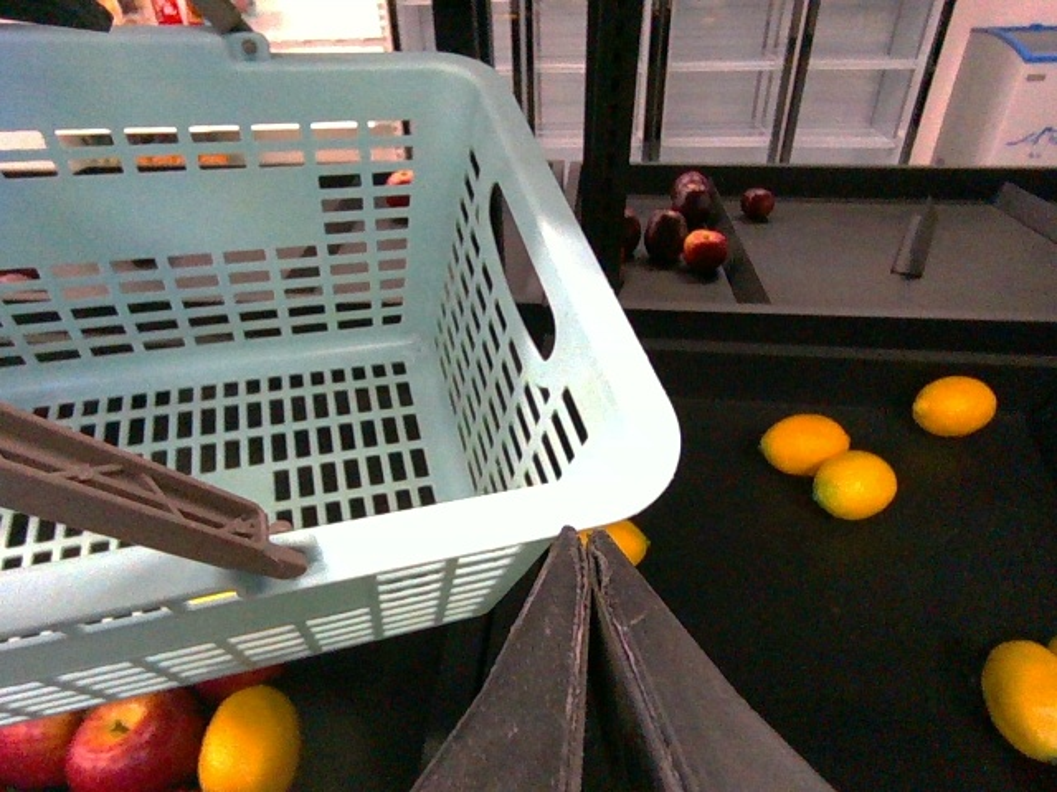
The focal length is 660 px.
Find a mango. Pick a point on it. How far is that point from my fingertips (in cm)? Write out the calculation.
Where the fingertips would meet: pixel (580, 551), depth: about 10.0 cm
Mango: pixel (1023, 698), depth: about 45.8 cm
Ahead = object depth - fingertip depth = 45.8 - 10.0 = 35.8 cm
Right of the fingertips: about 33.9 cm
Down from the fingertips: about 18.5 cm
Distance = sqrt(ahead^2 + right^2 + down^2) = sqrt(35.8^2 + 33.9^2 + 18.5^2) = 52.7 cm
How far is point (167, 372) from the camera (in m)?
0.416
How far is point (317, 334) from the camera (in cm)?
43.5
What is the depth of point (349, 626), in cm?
27.5
